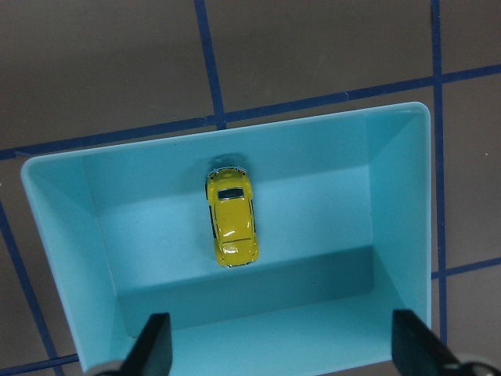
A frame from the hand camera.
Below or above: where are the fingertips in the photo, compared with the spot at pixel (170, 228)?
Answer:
In the photo, the fingertips are below the spot at pixel (170, 228).
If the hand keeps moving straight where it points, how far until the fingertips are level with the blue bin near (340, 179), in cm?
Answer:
About 24.7 cm.
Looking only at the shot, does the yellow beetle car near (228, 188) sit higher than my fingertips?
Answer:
Yes.
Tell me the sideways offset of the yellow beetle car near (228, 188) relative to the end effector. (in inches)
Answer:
Approximately 1.4 in to the left.
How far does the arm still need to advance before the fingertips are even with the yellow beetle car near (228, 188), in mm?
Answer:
About 201 mm along the axis.
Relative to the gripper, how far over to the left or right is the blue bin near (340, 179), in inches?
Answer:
3.3 in to the right, approximately.
